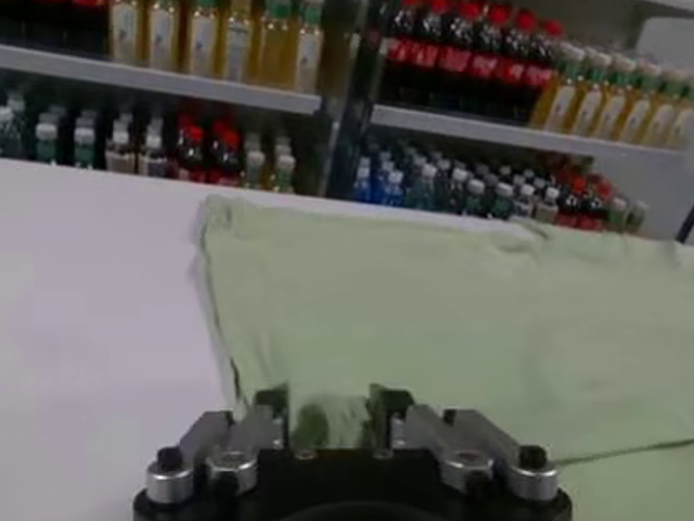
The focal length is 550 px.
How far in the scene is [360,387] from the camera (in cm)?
30.5

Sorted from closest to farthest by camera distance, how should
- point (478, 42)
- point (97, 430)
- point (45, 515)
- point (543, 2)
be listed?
point (45, 515)
point (97, 430)
point (478, 42)
point (543, 2)

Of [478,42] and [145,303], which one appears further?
[478,42]

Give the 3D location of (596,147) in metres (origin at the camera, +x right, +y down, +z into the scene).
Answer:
(0.599, -0.273, 1.382)

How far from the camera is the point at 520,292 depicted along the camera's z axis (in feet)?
1.473

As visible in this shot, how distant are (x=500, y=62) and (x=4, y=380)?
1.225 meters

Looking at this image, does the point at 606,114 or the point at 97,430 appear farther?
the point at 606,114

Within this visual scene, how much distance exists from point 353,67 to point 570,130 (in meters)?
0.612

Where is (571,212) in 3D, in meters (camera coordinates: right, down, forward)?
(0.572, -0.123, 1.461)

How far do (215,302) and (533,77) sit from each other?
1161 millimetres

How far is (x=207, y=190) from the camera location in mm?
463

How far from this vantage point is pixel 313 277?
389 millimetres

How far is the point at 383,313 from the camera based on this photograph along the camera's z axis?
374 millimetres

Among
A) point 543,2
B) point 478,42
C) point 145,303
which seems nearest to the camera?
point 145,303

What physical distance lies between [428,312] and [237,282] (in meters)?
0.135

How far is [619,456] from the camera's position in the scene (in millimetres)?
307

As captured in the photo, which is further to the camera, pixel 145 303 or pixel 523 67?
pixel 523 67

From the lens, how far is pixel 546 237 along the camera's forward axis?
558 mm

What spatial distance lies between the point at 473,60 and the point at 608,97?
1.187 ft

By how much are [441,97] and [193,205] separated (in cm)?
94.7

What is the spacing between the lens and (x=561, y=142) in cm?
134.7

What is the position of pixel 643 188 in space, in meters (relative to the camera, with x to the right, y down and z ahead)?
(0.817, -0.198, 1.595)

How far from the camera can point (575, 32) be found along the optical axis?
1.606 m
